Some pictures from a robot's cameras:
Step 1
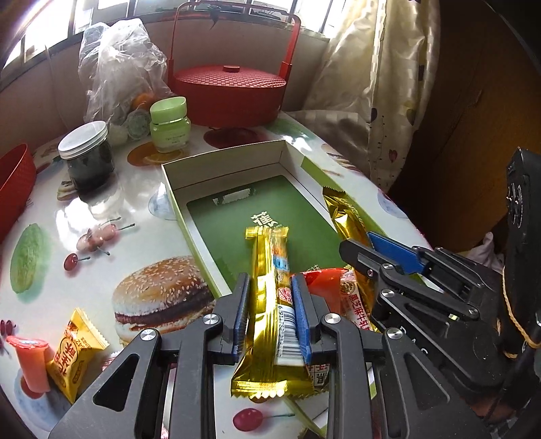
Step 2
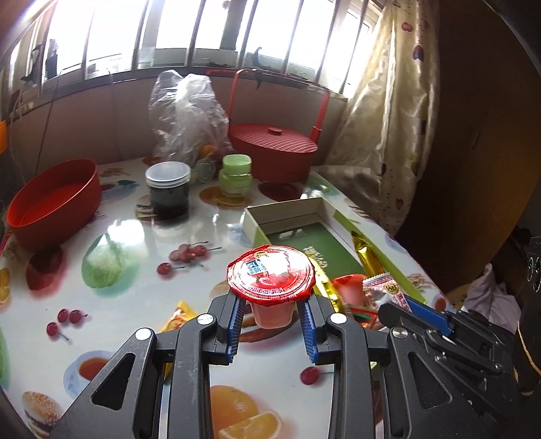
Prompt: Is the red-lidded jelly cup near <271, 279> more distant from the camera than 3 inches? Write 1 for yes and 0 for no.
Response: 1

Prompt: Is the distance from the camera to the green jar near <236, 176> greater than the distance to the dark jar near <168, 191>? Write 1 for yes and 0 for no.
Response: 1

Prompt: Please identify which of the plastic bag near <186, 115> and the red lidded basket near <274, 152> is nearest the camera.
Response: plastic bag

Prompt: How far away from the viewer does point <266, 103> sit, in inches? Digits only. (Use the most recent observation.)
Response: 20.6

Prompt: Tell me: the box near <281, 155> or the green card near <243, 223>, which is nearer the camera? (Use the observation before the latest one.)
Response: green card

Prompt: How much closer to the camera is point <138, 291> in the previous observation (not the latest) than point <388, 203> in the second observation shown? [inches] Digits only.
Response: 19.9

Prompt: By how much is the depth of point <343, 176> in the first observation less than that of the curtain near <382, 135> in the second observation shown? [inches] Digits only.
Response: 12.6

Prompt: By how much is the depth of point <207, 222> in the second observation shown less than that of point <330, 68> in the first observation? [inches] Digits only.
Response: 7.4

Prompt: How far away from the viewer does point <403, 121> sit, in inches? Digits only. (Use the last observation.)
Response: 21.3

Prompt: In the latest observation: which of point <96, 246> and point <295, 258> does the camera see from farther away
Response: point <96, 246>

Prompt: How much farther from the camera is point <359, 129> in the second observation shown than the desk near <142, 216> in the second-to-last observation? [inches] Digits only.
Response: 19.3

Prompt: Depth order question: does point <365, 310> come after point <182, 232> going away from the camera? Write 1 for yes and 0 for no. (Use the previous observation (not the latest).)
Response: 0

